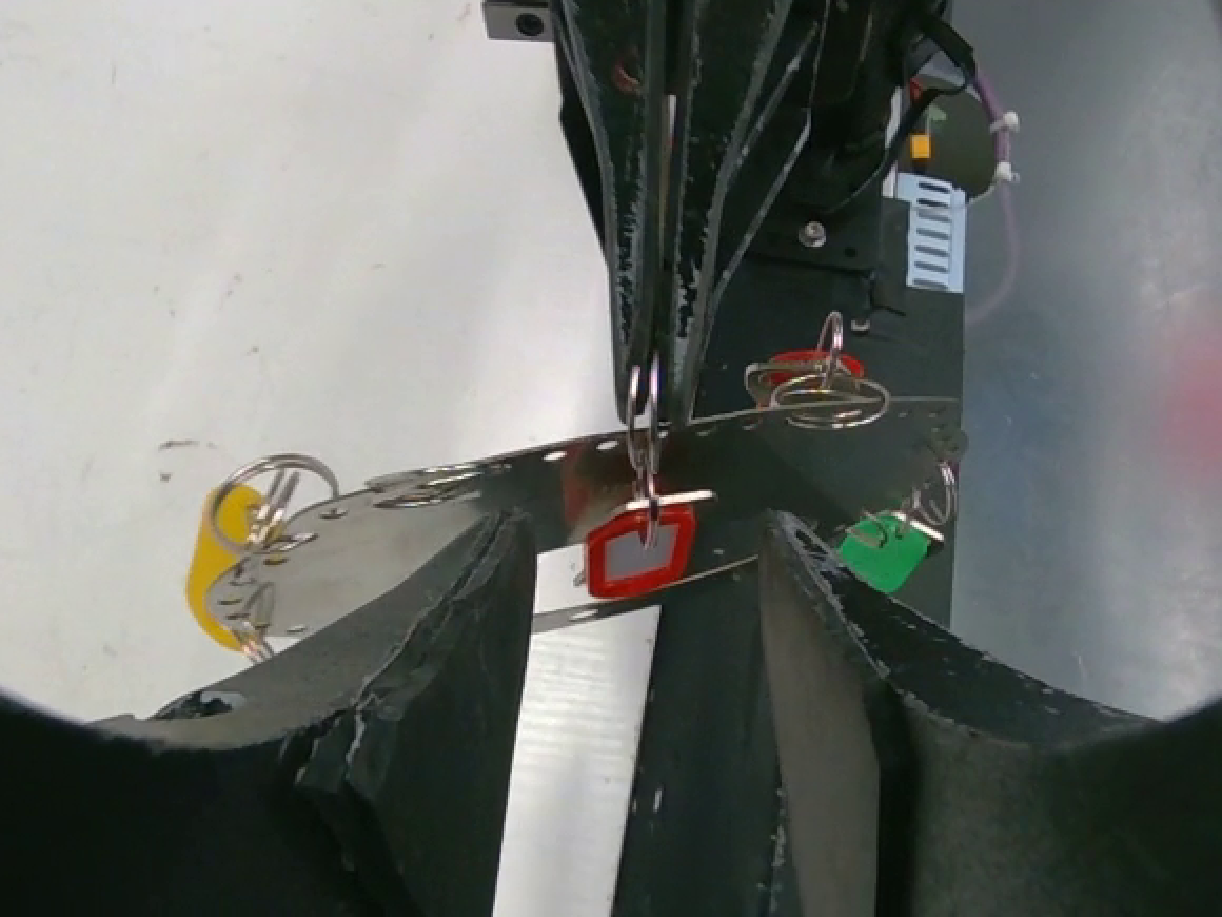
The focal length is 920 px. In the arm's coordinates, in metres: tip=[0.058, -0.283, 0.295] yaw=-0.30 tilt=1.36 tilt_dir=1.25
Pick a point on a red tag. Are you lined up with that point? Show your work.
Red tag: at (631, 568)
Spot straight below the gripper: (632, 584)
Gap right in the image ≈ 0.000 m
Gap up in the image ≈ 0.003 m
Image right, in the arm's axes = (cos(yaw), sin(yaw)) = (cos(-0.30), sin(-0.30)) = (0.955, -0.296)
Image up, in the arm's axes = (-sin(yaw), cos(yaw)) = (0.296, 0.955)
Move = gap right * image right + gap up * image up = 0.000 * (0.955, -0.296) + 0.003 * (0.296, 0.955) = (0.001, 0.003) m
Goal = tip + move = (0.058, -0.283) + (0.001, 0.003) = (0.059, -0.280) m
Distance to move = sqrt(0.001^2 + 0.003^2) = 0.003 m
Lined up (within 0.02 m)? 0.003 < 0.02, so yes
